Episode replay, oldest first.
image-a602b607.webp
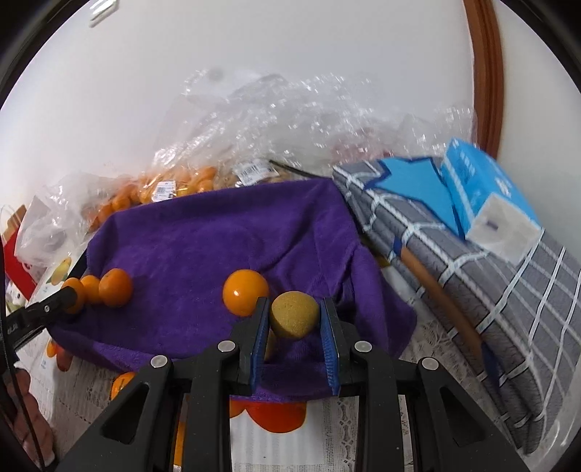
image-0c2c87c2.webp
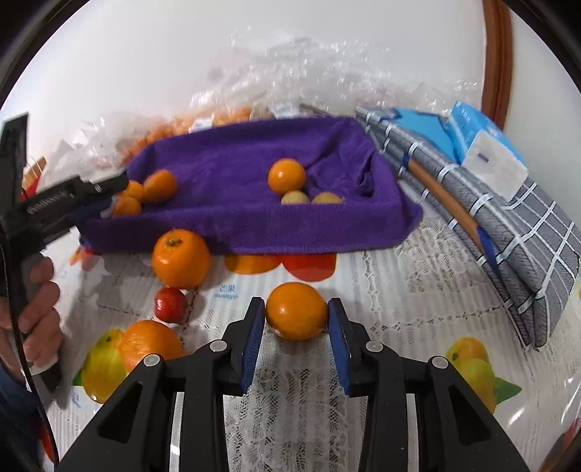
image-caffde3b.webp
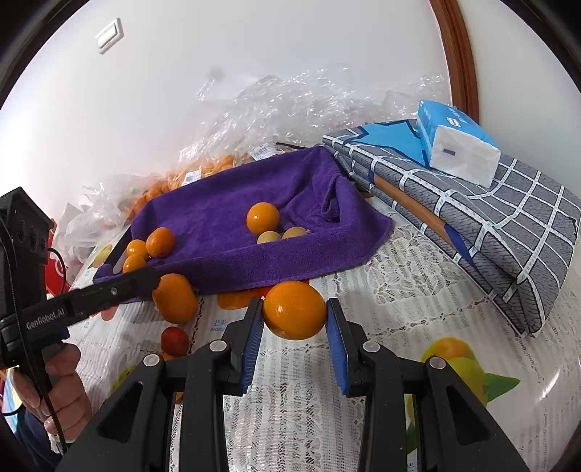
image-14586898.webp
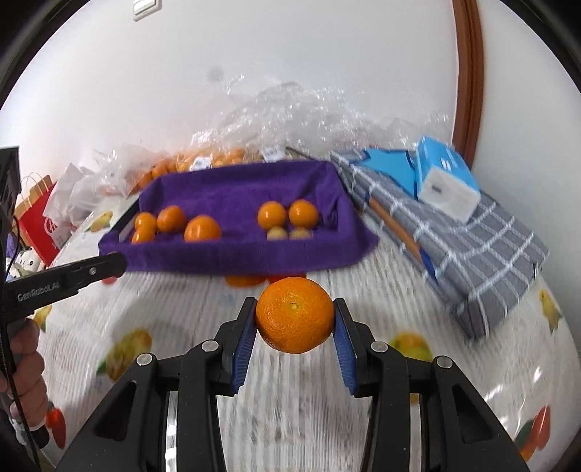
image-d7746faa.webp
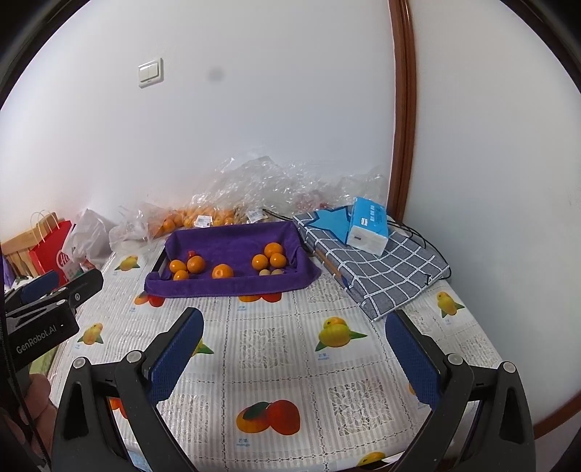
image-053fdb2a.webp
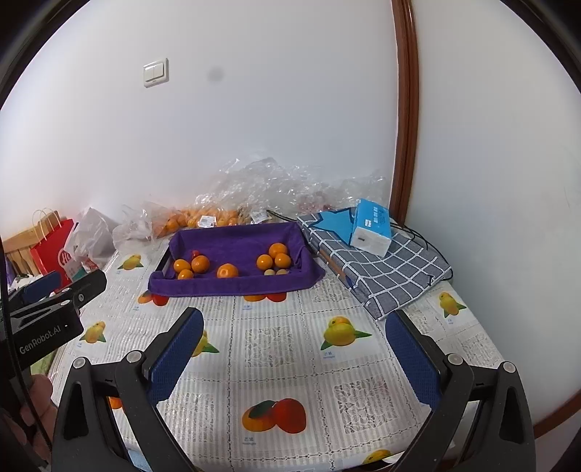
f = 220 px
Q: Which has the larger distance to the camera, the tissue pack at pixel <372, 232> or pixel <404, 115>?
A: Pixel <404, 115>
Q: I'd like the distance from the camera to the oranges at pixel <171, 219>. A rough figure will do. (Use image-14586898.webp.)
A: 26cm
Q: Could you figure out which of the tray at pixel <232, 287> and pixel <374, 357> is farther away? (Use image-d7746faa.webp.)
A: The tray at pixel <232, 287>
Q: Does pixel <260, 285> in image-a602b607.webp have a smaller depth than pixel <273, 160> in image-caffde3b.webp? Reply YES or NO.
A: YES
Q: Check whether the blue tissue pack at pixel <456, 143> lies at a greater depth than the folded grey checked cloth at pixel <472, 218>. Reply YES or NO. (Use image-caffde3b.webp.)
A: YES
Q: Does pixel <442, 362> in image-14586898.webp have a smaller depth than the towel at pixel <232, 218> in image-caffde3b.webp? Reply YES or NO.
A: YES
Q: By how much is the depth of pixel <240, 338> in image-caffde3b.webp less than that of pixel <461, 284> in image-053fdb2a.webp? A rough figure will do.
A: 40cm
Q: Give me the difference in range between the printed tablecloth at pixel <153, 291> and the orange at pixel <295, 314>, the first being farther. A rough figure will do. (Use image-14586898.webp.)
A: 11cm
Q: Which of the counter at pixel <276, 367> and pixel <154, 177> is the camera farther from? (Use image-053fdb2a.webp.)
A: Pixel <154, 177>
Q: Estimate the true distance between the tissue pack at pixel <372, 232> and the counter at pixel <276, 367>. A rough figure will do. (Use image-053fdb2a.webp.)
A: 33cm
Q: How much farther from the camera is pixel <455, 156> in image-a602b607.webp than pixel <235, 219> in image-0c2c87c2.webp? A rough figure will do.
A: 6cm
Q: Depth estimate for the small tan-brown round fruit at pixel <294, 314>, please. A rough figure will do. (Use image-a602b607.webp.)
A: 10cm
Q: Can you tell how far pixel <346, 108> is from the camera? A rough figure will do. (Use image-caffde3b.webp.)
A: 37cm
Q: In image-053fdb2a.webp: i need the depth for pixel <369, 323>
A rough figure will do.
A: 36cm
